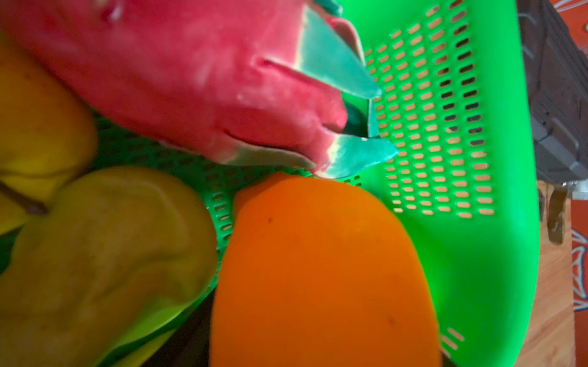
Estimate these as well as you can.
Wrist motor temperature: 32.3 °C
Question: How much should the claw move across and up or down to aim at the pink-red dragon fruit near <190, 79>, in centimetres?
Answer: About 3.2 centimetres to the left and 8.4 centimetres up.

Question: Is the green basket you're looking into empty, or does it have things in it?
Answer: It has things in it.

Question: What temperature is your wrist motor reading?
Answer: 32.3 °C

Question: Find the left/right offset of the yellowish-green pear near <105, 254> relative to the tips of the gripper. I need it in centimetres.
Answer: Just about 6.1 centimetres to the left.

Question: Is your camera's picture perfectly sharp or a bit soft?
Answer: A bit soft.

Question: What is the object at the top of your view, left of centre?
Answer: It's a pink-red dragon fruit with green-tipped scales.

